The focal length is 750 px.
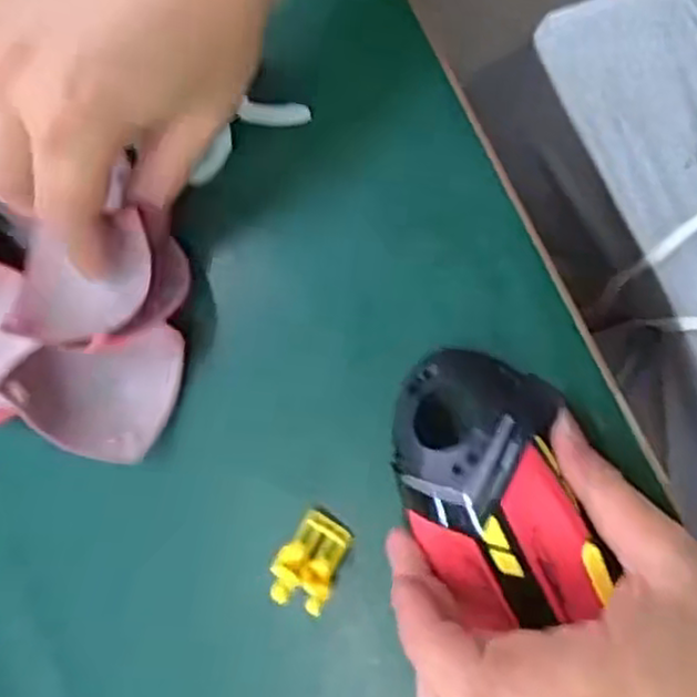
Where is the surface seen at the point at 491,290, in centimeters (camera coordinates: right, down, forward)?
(6.4, -2.5, 32.7)

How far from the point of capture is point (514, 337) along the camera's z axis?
0.327m

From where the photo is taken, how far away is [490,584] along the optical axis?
29.2 centimetres

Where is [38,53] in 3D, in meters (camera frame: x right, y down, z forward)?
(-0.100, -0.098, 0.256)

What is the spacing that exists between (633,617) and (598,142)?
303 millimetres

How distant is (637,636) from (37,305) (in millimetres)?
264

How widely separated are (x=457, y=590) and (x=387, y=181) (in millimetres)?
169

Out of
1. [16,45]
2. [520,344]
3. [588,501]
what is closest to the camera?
[16,45]

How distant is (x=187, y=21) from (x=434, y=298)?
0.494 ft

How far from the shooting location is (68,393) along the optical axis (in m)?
0.332

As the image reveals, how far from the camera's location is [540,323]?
1.060 ft

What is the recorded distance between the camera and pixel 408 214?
333 mm

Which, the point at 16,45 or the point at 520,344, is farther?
the point at 520,344

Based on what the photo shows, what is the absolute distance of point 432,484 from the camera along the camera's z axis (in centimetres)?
30.0

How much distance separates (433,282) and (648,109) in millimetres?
220

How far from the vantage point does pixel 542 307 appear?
32.2 cm

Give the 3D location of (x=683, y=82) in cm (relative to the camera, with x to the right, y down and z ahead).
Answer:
(20.9, -16.4, 41.9)

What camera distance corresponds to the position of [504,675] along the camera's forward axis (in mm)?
251

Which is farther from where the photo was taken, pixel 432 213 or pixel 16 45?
pixel 432 213

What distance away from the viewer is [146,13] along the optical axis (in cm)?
25.4

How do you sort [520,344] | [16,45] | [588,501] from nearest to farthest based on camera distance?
[16,45] < [588,501] < [520,344]

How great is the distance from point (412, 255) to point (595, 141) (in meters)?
0.204
